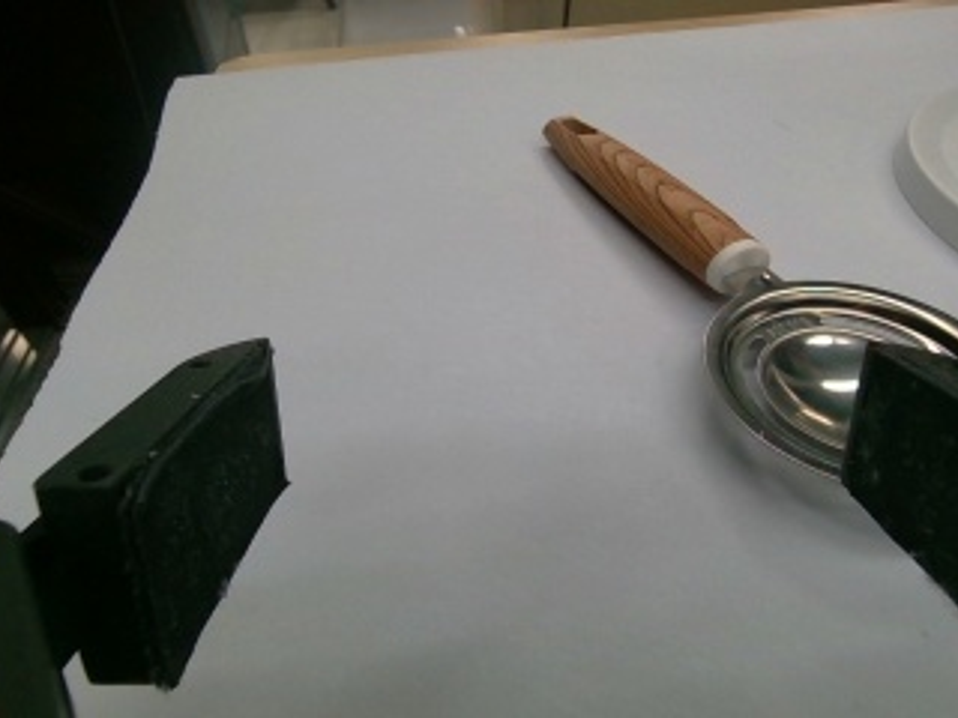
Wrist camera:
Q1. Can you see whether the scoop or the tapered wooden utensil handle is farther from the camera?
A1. the tapered wooden utensil handle

